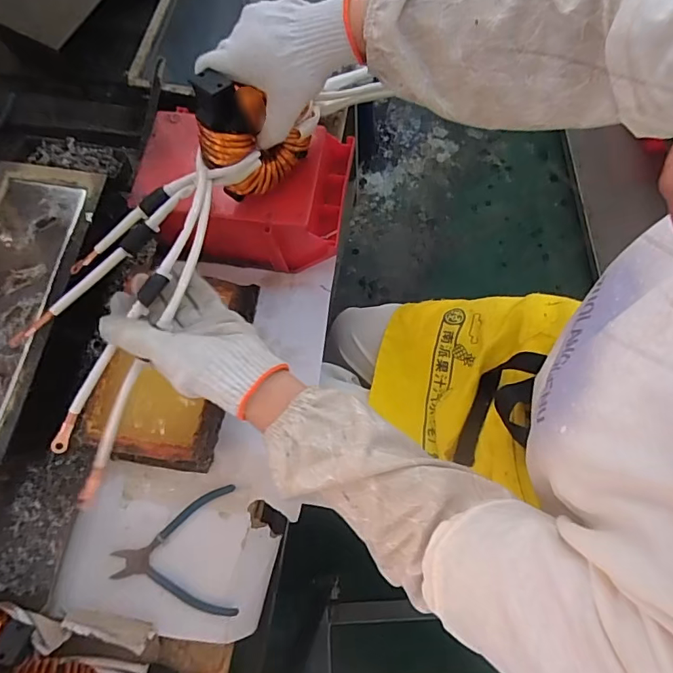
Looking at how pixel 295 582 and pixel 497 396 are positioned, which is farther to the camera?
pixel 295 582

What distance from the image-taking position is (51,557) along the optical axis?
53.7 centimetres

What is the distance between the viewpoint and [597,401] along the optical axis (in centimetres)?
24.1

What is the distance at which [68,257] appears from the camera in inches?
21.16

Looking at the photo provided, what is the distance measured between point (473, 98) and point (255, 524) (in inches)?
19.20

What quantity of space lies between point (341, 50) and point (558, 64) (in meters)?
0.170

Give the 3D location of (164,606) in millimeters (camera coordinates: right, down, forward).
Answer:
(-182, 287, 515)

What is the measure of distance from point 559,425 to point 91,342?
54.8cm

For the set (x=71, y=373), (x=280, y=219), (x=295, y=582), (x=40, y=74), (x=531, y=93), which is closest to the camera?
(x=531, y=93)

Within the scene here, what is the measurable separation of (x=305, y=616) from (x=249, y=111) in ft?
3.127

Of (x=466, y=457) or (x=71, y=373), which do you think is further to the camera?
(x=71, y=373)

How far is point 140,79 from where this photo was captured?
63.3 cm

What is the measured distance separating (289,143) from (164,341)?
239 mm

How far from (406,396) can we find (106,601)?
15.76 inches

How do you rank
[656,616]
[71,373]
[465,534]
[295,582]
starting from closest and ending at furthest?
[656,616], [465,534], [71,373], [295,582]

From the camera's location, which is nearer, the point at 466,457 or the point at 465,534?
the point at 465,534

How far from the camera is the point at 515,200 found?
4.849 ft

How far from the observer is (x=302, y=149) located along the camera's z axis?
0.486 metres

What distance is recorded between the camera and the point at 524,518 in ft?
0.892

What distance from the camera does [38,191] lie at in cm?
57.2

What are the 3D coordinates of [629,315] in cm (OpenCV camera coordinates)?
(15.7, -1.2, 24.4)

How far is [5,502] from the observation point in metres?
0.554

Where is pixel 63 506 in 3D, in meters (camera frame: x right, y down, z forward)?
(-0.309, 0.192, 0.549)
